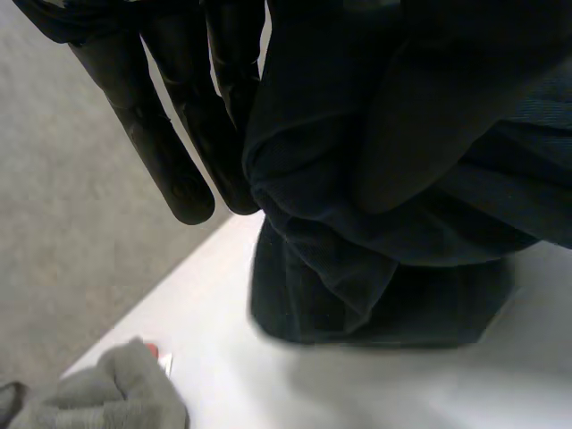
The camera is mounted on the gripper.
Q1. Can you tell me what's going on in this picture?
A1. Black robotic-looking fingers are close to a bunched-up dark cloth above a white surface, with a grey cloth in the lower left corner.

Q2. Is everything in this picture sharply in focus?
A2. No, parts of it are blurry, especially toward the bottom and the background.

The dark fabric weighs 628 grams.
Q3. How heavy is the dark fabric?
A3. 628 grams

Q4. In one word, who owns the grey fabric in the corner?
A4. Unknown

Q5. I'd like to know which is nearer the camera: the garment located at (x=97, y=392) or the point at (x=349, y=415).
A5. point at (x=349, y=415)

